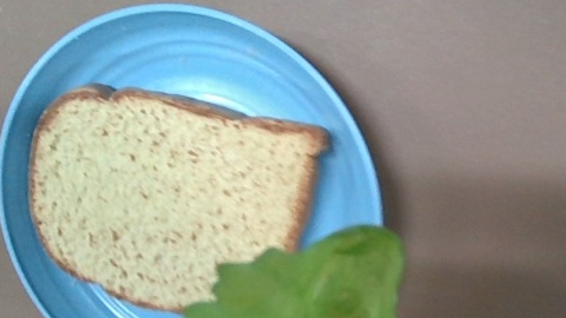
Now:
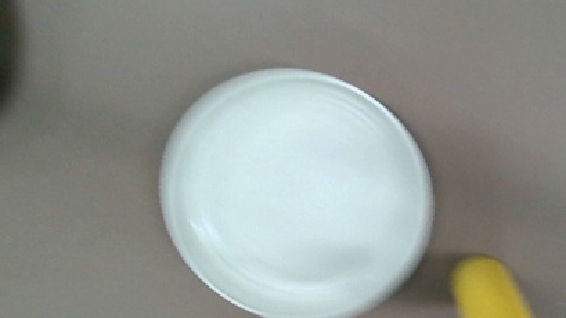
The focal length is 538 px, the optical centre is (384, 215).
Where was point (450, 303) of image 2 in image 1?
out of view
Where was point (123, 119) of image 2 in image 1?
[519, 279]
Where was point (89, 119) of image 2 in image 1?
[469, 287]
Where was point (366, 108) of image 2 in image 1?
out of view
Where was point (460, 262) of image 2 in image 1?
out of view
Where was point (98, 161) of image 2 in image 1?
out of view
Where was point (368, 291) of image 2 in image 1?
out of view
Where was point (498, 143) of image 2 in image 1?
out of view
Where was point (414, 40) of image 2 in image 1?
out of view
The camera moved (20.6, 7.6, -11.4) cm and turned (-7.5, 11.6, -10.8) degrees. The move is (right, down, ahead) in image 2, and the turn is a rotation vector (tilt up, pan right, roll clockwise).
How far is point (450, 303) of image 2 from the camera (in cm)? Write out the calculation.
Same point in image 1: out of view, so can't triangulate
Estimated depth ≈ 46.0 cm
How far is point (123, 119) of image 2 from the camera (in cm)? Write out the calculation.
Same point in image 1: (519, 279)
Lens distortion: small
Corrected for the turn = (519, 279) rotated by (7.5, -11.6, 10.8) degrees = (400, 221)
Disparity in x = 400 - 123 = 277 px
Pixels from centre = 400 - 384 = 16 px
Depth = (focal length · move right - pixels from centre · move ahead) / disparity = (538 · 20.6 - 16 · (-11.4)) / 277 = (11082.8 - (-182.4)) / 277 = 11265.2 / 277 = 40.7 cm
